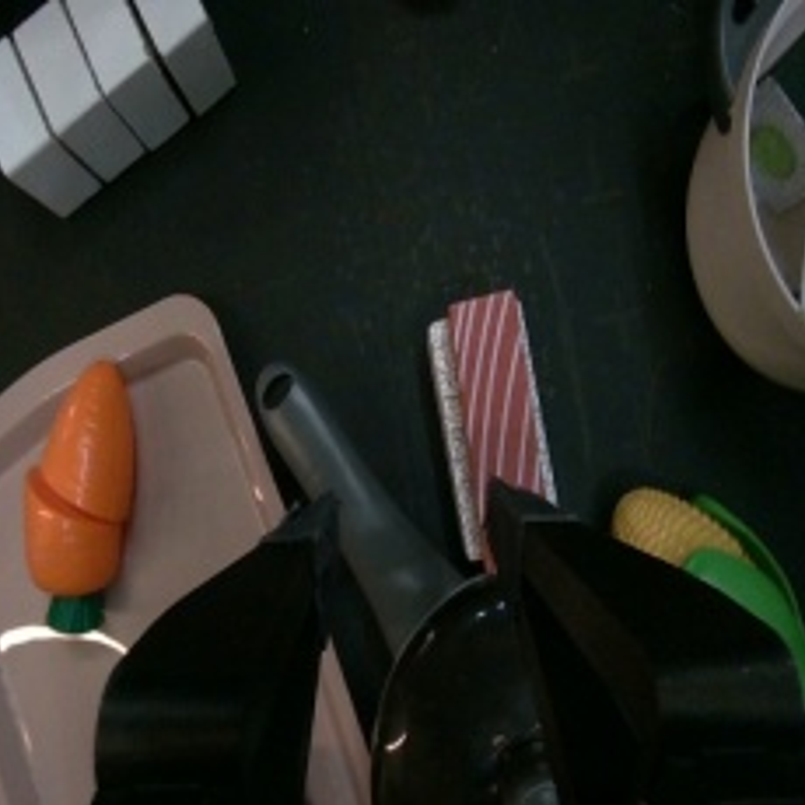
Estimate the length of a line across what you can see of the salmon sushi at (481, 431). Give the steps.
Physical size ≈ 3.5 cm
Endpoints: (446, 438), (539, 422)
Apparent size = √((539 − 446)² + (438 − 422)²) = 94 px
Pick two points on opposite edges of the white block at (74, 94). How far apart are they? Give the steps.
Physical size ≈ 2.3 cm
Endpoints: (42, 112), (94, 83)
Apparent size = √((94 − 42)² + (112 − 83)²) = 60 px
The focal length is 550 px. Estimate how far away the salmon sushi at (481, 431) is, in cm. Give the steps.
Depth = focal length × physical size ÷ apparent size = 550 × 3.5 ÷ 94 = 20.5 cm
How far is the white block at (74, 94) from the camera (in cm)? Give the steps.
Depth = focal length × physical size ÷ apparent size = 550 × 2.3 ÷ 60 = 21.1 cm
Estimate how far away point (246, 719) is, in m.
0.071
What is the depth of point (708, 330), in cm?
23.0
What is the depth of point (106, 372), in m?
0.229
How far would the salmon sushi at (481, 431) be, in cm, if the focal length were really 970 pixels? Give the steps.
Depth = focal length × physical size ÷ apparent size = 970 × 3.5 ÷ 94 = 36.1 cm
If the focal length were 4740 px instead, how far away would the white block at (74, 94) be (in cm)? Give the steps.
Depth = focal length × physical size ÷ apparent size = 4740 × 2.3 ÷ 60 = 181.7 cm
